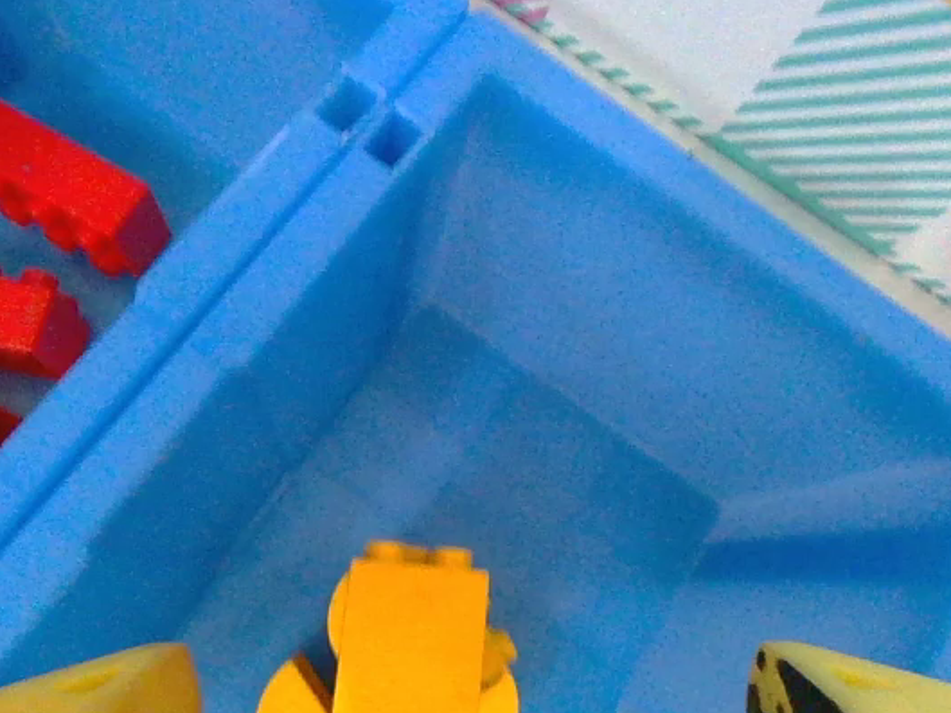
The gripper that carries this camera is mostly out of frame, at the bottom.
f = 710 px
(1) Aligning with the small red lego at (88,205). Lateral correction? Vertical correction? Answer in a sentence.
Solution: The horizontal and vertical correction to target the small red lego at (88,205) is 10.8 cm left and 3.8 cm up.
(2) What's the along-axis gap between the gripper tips and the small red lego at (88,205)? Answer in a sentence.
Solution: The axial distance from the jaws to the small red lego at (88,205) is 13.6 cm.
